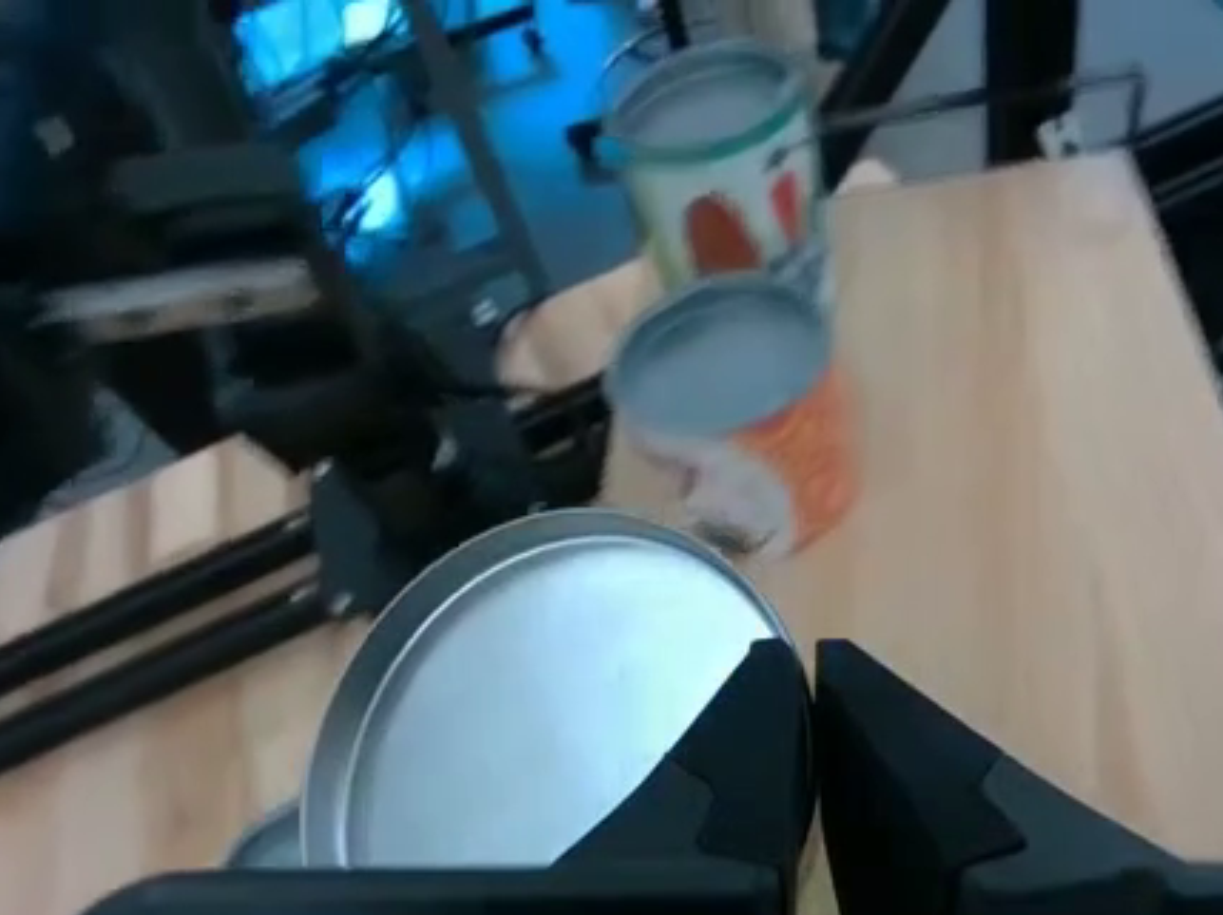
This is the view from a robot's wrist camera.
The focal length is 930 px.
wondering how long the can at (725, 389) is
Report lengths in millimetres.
81 millimetres

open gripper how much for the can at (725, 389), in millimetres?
51 millimetres

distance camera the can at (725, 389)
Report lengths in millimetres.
244 millimetres

